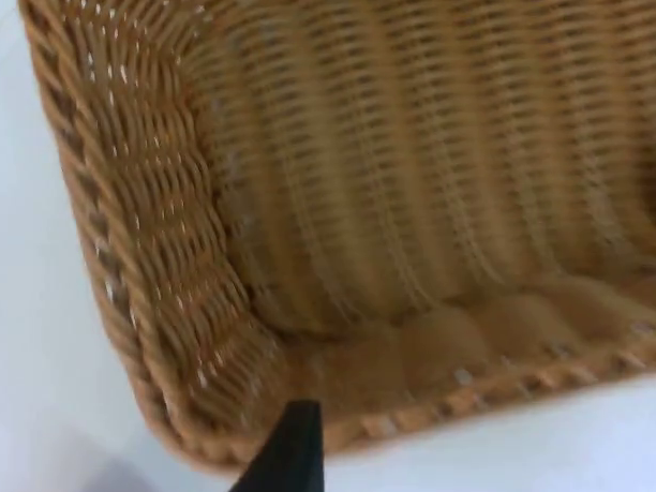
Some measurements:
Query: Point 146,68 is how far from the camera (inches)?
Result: 9.5 in
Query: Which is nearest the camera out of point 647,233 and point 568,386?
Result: Point 568,386
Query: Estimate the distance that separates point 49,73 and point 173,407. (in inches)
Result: 4.4 in
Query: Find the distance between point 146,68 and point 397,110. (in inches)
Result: 3.6 in
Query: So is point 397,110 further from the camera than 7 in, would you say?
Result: Yes
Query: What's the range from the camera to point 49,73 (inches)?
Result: 8.3 in
